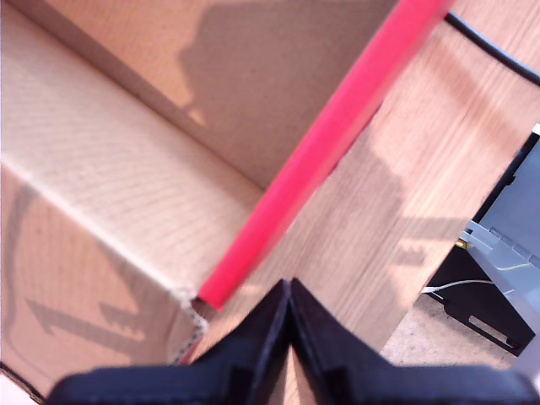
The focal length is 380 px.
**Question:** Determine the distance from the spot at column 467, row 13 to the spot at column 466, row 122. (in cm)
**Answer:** 4.4 cm

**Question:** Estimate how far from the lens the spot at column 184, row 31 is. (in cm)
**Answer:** 18.9 cm

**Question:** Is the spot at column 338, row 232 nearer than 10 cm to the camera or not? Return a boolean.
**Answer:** false

